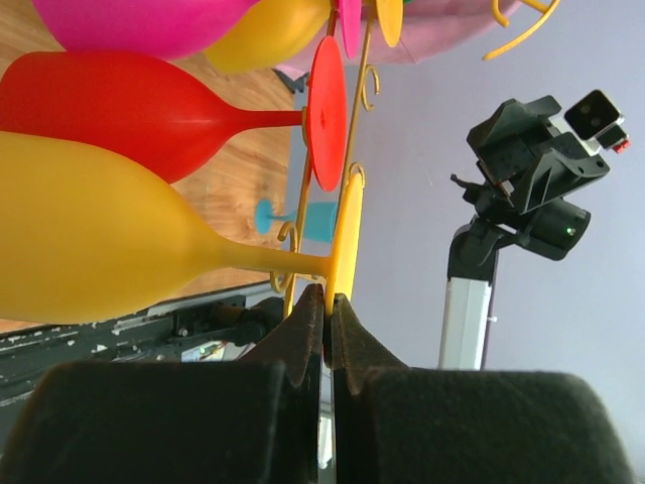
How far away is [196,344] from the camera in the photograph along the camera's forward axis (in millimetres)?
659

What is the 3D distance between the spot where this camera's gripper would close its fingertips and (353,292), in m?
0.798

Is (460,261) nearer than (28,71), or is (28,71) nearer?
(28,71)

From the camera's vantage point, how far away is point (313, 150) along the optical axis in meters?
0.173

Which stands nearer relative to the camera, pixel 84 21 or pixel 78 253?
pixel 78 253

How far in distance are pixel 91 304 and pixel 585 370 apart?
2.937 feet

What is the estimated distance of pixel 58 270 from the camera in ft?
0.417

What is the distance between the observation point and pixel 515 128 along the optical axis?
1.280 feet

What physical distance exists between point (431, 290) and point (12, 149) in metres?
0.829

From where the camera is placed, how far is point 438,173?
865 mm

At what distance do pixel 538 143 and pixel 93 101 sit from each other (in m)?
0.407

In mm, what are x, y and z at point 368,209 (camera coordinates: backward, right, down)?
(-922, 93, -85)

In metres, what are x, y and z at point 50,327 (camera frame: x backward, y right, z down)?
(-0.427, -0.305, 0.090)

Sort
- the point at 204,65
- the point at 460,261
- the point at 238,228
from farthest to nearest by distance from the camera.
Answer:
the point at 238,228 > the point at 204,65 > the point at 460,261

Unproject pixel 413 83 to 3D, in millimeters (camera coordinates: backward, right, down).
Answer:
(-879, 191, -364)

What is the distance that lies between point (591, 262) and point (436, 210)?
1.035ft

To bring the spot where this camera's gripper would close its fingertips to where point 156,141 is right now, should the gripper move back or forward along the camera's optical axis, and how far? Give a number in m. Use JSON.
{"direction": "forward", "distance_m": 0.048}

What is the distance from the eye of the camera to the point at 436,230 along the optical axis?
34.18 inches

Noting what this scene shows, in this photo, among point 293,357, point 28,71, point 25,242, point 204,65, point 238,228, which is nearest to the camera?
point 293,357

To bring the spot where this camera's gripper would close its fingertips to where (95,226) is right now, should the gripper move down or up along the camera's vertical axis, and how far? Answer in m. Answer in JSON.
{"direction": "up", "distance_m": 0.025}

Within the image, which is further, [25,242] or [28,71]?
[28,71]

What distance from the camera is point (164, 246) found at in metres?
0.141

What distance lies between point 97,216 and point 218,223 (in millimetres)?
577

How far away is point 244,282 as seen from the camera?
2.629 ft

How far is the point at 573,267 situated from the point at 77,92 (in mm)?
853

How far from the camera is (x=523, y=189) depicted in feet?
1.187

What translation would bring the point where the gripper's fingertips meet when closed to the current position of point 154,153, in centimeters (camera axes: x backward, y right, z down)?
(-5.2, -8.9, -6.6)
